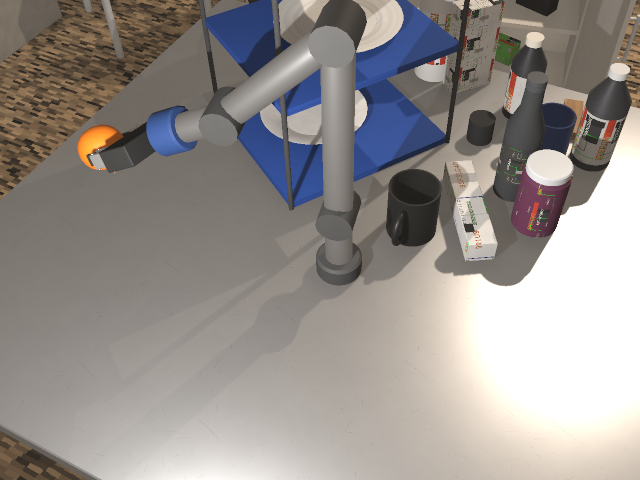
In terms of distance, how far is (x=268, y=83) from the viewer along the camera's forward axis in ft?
2.858

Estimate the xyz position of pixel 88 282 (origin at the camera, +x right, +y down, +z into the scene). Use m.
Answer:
(-0.359, 0.066, 1.128)

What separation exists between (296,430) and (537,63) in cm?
75.6

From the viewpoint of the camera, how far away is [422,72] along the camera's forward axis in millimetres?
1433

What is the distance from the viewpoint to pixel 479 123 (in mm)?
1282

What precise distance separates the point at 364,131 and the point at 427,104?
0.155 meters

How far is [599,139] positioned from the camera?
1.208m

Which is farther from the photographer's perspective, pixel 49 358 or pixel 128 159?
pixel 49 358

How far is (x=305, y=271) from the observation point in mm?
1132

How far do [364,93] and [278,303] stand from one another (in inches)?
20.00

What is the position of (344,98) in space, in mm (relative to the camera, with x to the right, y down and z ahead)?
(29, -167, 859)

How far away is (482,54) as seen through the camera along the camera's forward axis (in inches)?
53.75

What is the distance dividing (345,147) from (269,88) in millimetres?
122

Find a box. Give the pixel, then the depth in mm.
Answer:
[475, 43], 1339 mm

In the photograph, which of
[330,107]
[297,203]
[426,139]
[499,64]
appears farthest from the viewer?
[499,64]

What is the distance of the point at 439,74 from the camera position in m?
1.425

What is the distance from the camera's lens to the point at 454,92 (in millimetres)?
1232

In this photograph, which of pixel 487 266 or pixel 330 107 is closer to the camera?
pixel 330 107
